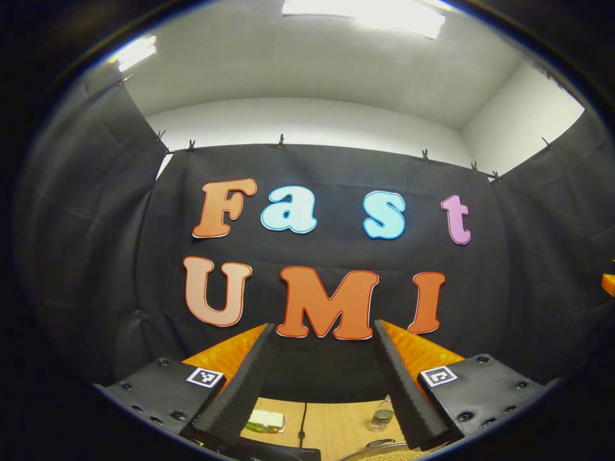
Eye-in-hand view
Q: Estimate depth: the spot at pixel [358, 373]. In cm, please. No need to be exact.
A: 57 centimeters
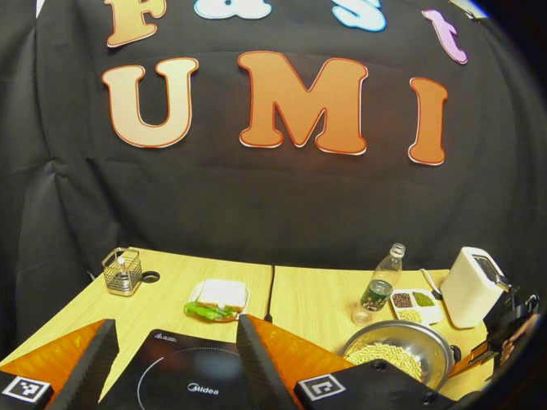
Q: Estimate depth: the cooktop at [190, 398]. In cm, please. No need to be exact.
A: 27 centimeters
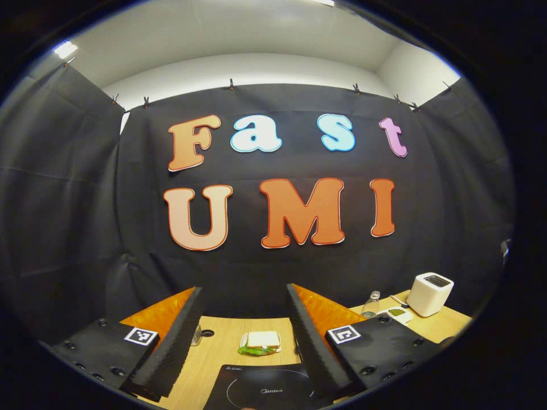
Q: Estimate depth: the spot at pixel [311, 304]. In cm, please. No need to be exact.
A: 11 centimeters
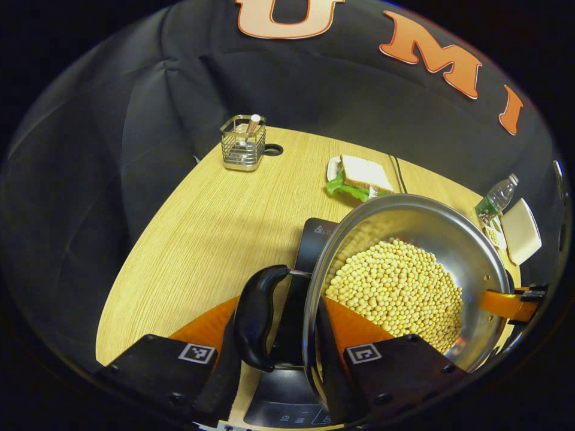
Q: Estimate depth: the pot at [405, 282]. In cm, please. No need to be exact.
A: 18 centimeters
